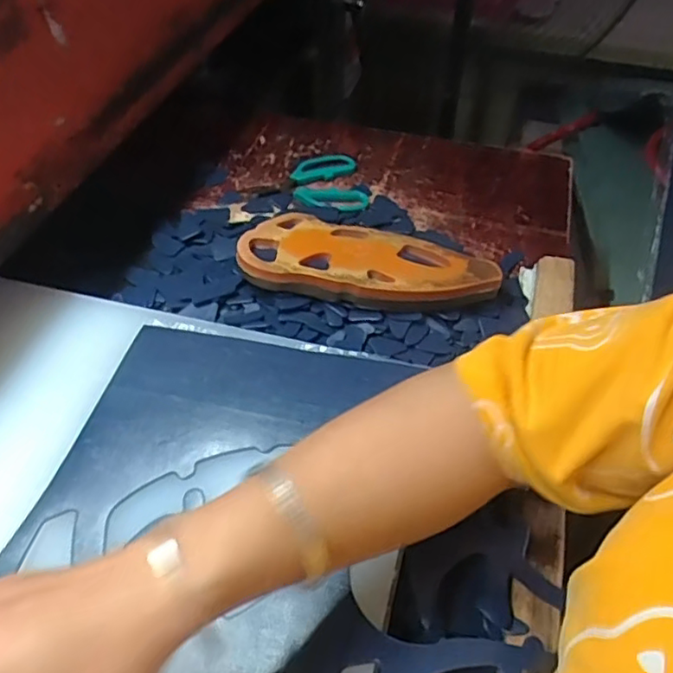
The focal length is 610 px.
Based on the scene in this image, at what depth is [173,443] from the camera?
16.78 inches

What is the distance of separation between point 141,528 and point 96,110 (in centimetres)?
38.9

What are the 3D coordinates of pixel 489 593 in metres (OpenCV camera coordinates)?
(0.097, 0.164, 0.390)

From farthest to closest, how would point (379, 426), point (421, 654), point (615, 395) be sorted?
1. point (421, 654)
2. point (379, 426)
3. point (615, 395)

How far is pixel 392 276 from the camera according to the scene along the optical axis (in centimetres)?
54.4

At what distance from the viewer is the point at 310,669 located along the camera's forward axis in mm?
331

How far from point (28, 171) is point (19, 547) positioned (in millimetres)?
302

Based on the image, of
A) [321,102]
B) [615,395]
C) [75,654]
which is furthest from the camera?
[321,102]

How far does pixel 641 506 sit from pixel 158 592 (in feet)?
0.663

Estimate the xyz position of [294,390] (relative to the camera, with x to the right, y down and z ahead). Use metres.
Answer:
(-0.032, 0.041, 0.459)

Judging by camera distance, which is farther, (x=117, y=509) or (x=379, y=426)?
(x=117, y=509)

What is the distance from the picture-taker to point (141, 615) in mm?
220

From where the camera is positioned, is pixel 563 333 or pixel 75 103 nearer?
pixel 563 333

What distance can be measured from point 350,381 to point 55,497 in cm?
21.7

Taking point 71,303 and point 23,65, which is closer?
point 23,65

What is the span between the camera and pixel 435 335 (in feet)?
1.769

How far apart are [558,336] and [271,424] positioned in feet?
0.711

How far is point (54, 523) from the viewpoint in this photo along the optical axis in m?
0.387

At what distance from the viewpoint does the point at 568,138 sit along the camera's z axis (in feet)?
4.659

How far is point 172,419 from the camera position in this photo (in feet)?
1.431

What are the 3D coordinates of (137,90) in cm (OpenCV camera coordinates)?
(-20.4, -25.2, 62.7)

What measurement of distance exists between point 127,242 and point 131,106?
0.138 meters

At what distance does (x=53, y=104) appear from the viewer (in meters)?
0.513
